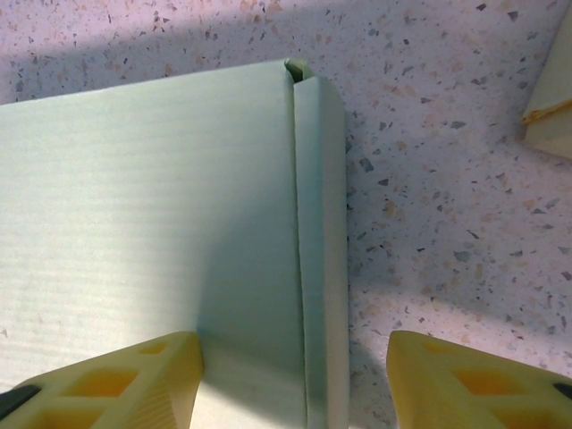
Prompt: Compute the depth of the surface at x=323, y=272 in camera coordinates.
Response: 8.1 cm

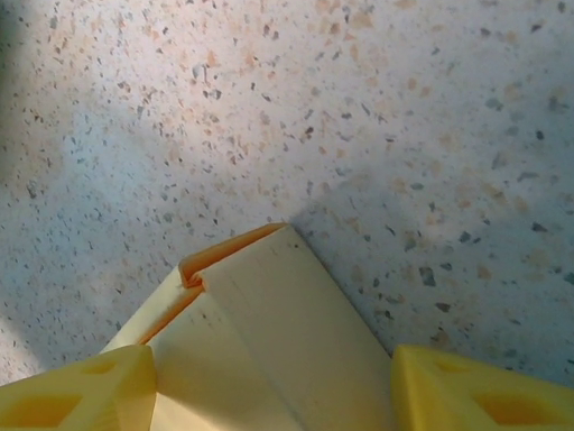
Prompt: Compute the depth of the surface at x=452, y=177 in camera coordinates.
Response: 9.6 cm

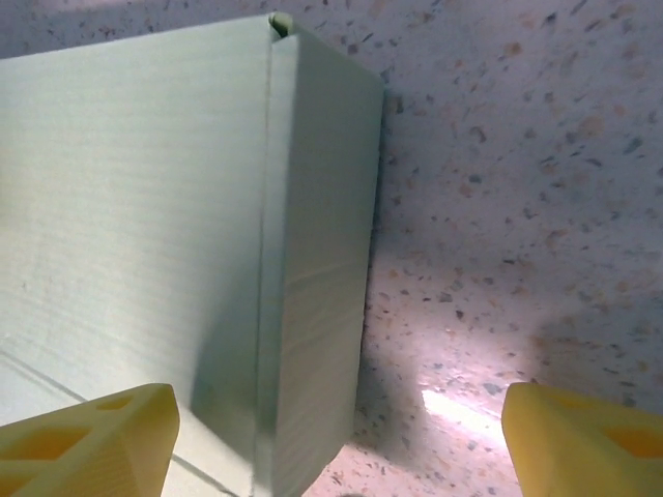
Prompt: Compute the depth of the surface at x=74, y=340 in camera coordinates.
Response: 12.4 cm

